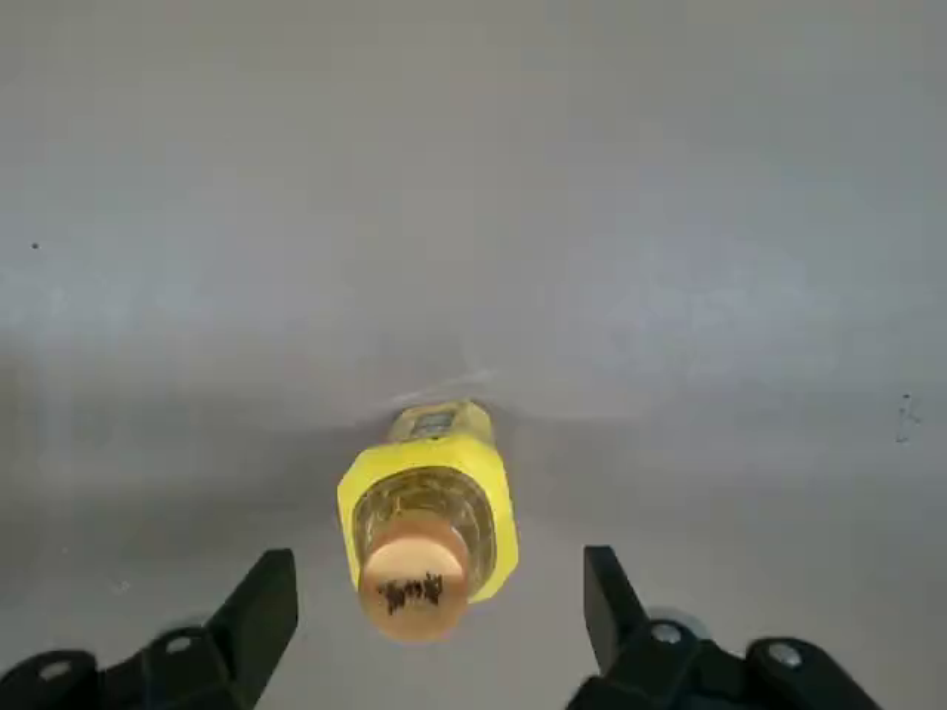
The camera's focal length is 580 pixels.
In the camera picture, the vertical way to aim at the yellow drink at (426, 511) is up.
